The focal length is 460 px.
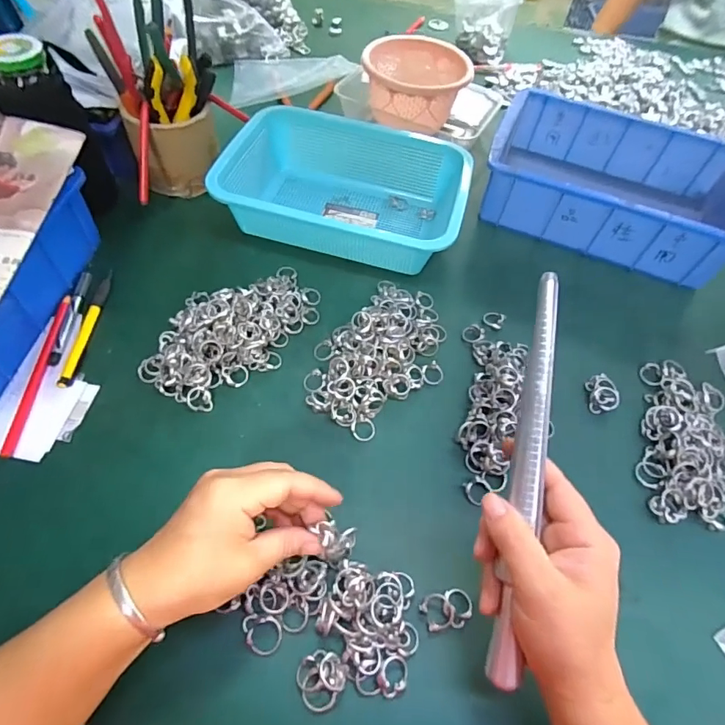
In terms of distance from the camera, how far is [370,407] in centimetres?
41.5

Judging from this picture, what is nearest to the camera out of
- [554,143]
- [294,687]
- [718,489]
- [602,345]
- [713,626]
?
[294,687]

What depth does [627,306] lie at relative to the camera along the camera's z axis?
0.53 m

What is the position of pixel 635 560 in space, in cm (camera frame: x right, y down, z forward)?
(22.4, 16.2, 38.0)

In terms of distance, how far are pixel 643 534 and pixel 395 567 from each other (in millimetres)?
211

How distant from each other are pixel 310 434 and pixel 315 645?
15.7 centimetres

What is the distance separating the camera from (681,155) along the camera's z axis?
0.60 metres

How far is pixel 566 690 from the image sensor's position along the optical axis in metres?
0.24

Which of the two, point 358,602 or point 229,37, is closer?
point 358,602

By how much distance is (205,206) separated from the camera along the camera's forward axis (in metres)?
0.56

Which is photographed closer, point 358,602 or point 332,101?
point 358,602

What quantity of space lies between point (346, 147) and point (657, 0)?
3.395 ft

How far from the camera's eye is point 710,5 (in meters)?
0.98

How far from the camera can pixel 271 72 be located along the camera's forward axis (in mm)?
710

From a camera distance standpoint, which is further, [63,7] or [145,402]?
[63,7]

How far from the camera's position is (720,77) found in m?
0.84

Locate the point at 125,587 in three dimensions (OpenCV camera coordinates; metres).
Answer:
(-0.131, 0.124, 0.255)

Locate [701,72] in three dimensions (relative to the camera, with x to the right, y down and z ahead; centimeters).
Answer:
(64.0, -54.9, 84.8)

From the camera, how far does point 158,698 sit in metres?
0.30

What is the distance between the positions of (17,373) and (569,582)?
46.1 cm

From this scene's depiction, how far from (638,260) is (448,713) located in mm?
501

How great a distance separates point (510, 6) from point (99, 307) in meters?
0.82

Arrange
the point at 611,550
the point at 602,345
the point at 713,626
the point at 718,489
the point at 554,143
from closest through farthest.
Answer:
the point at 611,550, the point at 713,626, the point at 718,489, the point at 602,345, the point at 554,143
